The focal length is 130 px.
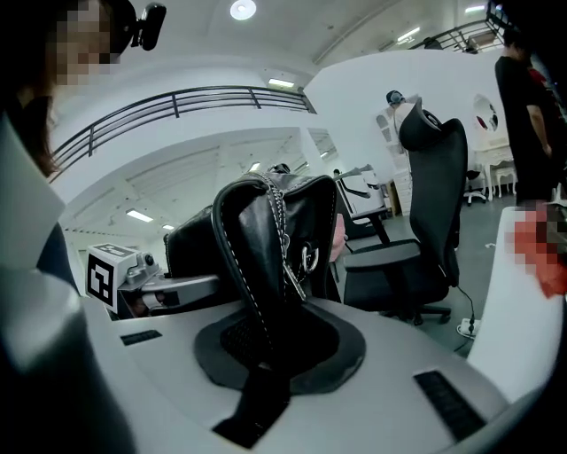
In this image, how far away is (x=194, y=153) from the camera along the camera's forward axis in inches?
80.90

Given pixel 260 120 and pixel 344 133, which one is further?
pixel 344 133

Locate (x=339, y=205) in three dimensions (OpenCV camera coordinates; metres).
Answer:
(0.896, -0.361, 2.057)

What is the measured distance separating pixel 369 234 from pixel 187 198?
4463 mm

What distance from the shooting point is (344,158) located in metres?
2.822

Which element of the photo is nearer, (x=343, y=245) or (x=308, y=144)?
(x=343, y=245)

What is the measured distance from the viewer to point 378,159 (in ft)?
7.045

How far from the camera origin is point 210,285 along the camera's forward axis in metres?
0.148

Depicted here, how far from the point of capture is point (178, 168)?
6.932 feet

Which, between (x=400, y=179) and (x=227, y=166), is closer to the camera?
(x=400, y=179)

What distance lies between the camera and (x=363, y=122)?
2.033 meters

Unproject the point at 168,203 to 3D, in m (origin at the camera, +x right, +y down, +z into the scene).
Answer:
(-3.164, -0.662, 2.976)

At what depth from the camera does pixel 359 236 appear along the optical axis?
2035 mm

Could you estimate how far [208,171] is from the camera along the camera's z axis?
283.0cm

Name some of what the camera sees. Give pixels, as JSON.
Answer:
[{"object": "chair", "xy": [426, 238]}]

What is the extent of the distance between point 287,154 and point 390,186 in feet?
10.415

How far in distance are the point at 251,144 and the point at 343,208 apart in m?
2.494

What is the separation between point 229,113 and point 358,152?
260.5cm
